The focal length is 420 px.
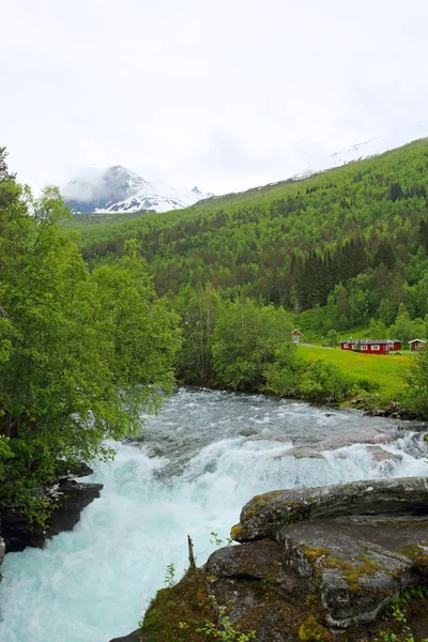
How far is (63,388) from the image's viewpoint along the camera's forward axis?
17156 millimetres

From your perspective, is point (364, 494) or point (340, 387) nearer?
point (364, 494)

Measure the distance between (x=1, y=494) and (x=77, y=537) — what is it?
141 inches

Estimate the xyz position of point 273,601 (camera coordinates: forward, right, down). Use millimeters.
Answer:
(8992, 1271, 6013)

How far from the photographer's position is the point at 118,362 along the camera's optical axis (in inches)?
1055

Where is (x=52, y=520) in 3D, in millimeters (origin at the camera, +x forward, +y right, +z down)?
(17891, -6859, 8499)

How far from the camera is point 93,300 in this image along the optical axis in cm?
2305

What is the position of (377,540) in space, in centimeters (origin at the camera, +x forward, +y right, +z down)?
(1018, 395, 533)

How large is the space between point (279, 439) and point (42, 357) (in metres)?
18.3

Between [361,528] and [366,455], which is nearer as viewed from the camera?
[361,528]

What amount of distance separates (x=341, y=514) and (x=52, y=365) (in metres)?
12.0

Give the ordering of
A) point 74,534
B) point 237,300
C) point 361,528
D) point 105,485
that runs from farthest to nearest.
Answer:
point 237,300 → point 105,485 → point 74,534 → point 361,528

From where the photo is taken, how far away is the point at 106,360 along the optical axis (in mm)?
25250

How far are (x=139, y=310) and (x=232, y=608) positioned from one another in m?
22.8

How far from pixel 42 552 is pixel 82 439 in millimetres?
4519

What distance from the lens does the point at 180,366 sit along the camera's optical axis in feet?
226

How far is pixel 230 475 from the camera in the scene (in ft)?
75.0

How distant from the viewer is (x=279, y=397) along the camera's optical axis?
51656 mm

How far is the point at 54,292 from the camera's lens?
18359mm

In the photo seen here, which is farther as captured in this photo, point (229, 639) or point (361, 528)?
point (361, 528)

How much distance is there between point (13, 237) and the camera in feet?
67.7

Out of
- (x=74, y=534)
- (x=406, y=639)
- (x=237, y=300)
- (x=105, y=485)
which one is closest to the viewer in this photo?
(x=406, y=639)

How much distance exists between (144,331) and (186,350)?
38.3 meters
